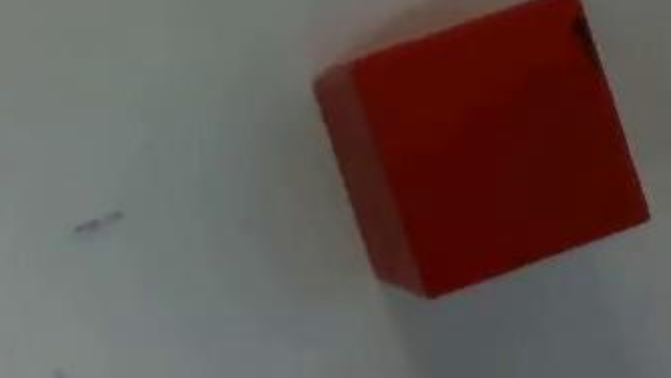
Exceeds 0.1m in width: the red block at [477, 133]?

no

How far into the scene is the red block at [477, 133], counting from the camera? Round it.

0.24m

